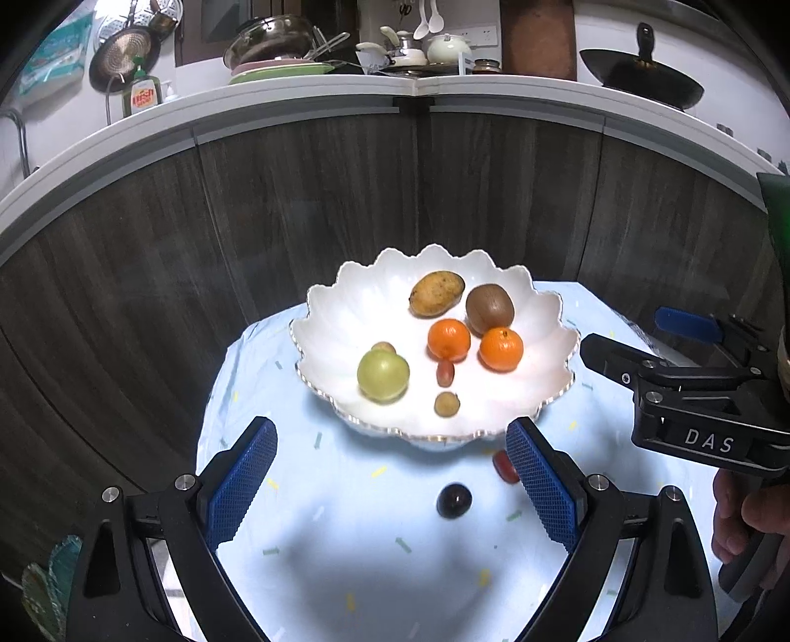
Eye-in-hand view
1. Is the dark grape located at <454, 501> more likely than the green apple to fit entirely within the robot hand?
yes
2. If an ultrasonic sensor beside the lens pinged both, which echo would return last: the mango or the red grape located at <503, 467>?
the mango
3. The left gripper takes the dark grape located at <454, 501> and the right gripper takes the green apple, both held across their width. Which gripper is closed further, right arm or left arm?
left arm
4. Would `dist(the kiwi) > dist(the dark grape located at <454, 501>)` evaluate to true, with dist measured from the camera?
yes
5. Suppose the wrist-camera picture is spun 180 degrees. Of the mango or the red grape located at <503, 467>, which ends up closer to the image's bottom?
the mango
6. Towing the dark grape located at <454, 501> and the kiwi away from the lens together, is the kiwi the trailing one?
no
